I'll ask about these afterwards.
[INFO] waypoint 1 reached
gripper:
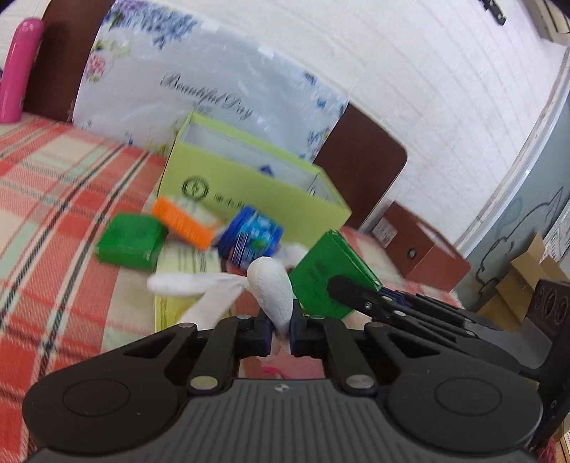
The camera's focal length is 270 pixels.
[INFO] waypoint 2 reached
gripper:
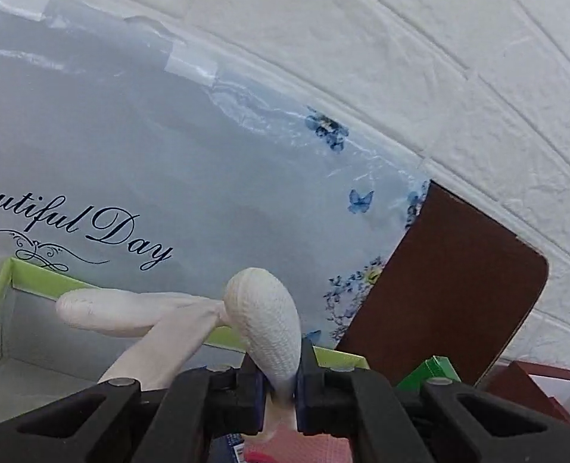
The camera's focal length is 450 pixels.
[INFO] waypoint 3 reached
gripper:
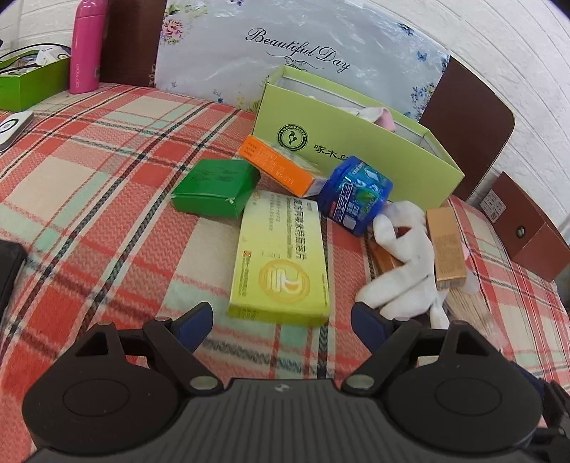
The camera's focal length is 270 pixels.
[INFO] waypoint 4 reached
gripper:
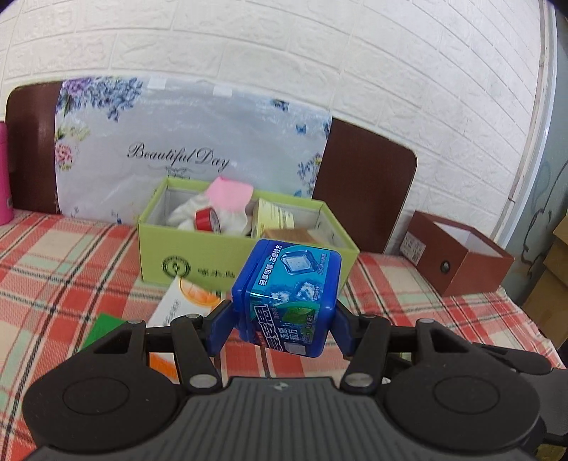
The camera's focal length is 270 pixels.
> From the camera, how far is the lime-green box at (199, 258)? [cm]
About 29.9 cm.
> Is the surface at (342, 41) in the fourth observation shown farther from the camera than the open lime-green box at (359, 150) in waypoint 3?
Yep.
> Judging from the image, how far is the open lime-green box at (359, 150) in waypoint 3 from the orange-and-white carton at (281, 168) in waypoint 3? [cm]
About 14.1 cm.
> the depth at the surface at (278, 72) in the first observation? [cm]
About 39.1 cm.
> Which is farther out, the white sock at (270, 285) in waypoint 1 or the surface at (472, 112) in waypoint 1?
The surface at (472, 112) in waypoint 1.
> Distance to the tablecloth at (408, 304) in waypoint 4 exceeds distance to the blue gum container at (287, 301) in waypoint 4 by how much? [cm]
About 27.8 cm.
